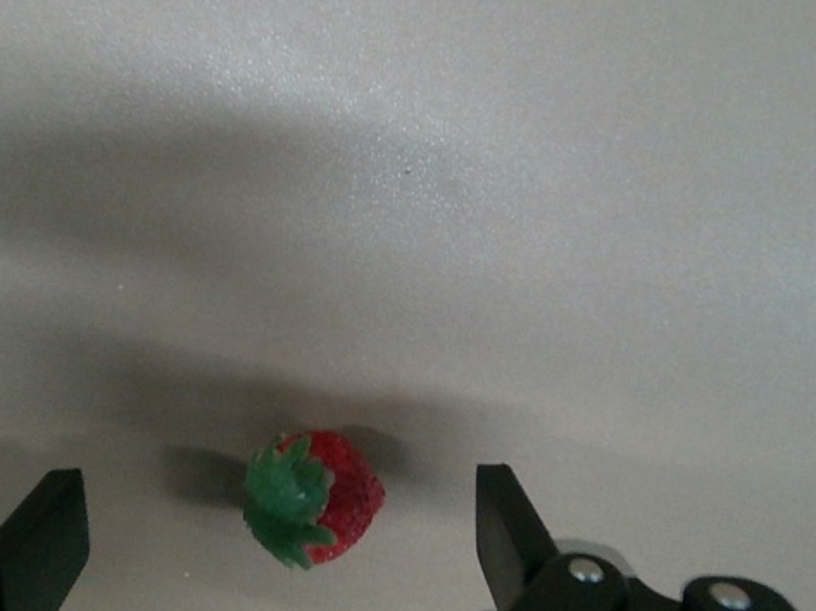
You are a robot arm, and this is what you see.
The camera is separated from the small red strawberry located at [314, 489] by 6 in.
